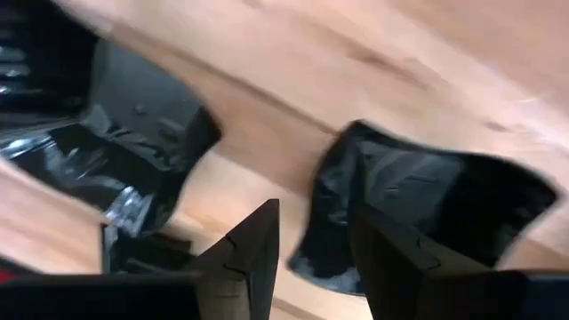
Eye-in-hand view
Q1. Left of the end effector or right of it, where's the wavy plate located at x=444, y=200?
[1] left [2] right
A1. [2] right

